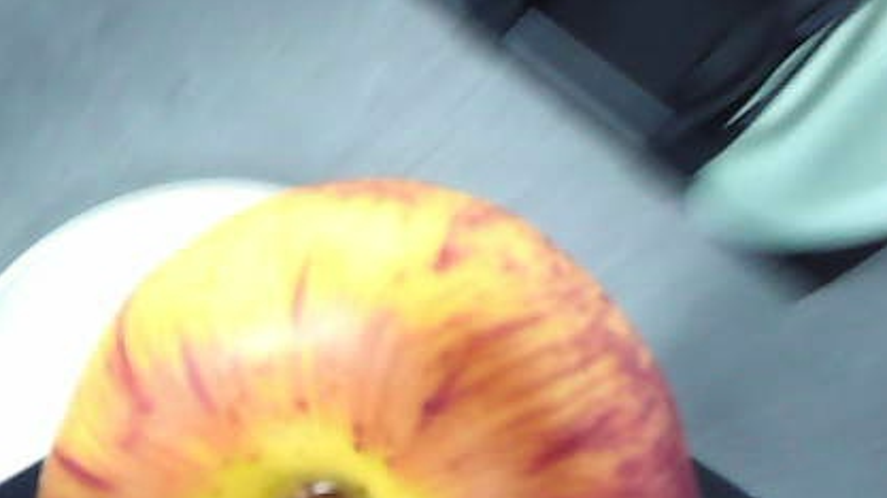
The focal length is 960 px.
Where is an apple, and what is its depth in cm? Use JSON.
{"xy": [366, 456], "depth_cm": 8.3}
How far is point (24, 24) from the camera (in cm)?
41.9
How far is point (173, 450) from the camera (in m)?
0.086
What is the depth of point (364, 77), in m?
0.417
